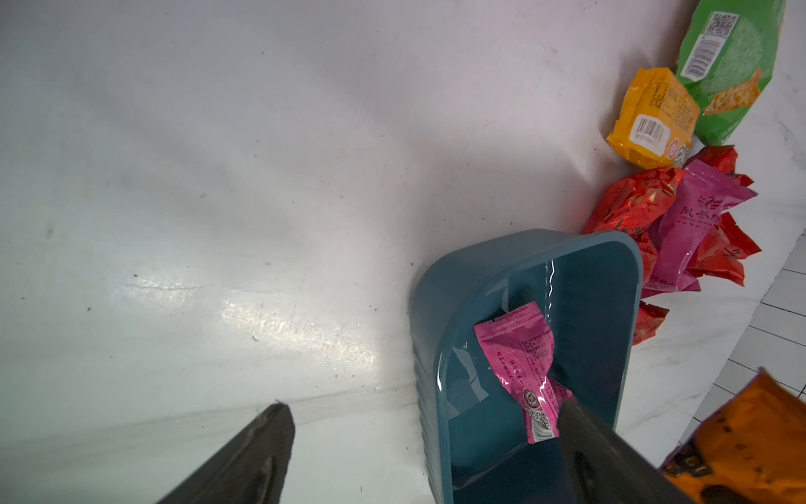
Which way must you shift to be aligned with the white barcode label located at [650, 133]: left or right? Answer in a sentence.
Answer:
To bring the tool in line with the white barcode label located at [650, 133], nudge it right.
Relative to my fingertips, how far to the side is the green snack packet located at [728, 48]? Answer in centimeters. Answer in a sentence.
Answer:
Taken left-right from the claw, the green snack packet located at [728, 48] is located 23.9 centimeters right.
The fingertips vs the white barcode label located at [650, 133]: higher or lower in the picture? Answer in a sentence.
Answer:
In the picture, the fingertips appear lower than the white barcode label located at [650, 133].
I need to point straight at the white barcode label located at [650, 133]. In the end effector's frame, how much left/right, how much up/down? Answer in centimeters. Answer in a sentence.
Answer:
To center the white barcode label located at [650, 133] on the tool axis, the gripper moves 18.2 centimeters right and 6.6 centimeters up.
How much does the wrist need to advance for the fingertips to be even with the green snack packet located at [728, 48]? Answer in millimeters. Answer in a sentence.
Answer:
The green snack packet located at [728, 48] lies ahead of the gripper tips, along the gripper axis, by 189 millimeters.
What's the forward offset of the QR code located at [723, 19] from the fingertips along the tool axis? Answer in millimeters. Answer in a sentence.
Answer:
In the gripper's forward direction, the gap from the tips to the QR code located at [723, 19] measures 197 millimeters.
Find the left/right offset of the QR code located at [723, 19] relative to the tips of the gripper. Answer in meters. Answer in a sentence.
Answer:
Seen from the wrist camera, the QR code located at [723, 19] is offset from the fingertips by 0.234 meters right.
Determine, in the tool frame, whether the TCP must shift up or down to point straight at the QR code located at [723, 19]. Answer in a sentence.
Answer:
For pointing at the QR code located at [723, 19], the required vertical shift in the gripper's frame is up.
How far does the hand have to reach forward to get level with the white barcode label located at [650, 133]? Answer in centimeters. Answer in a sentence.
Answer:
Moving straight along its axis, the tool tip reaches the level of the white barcode label located at [650, 133] after 16.4 centimeters.
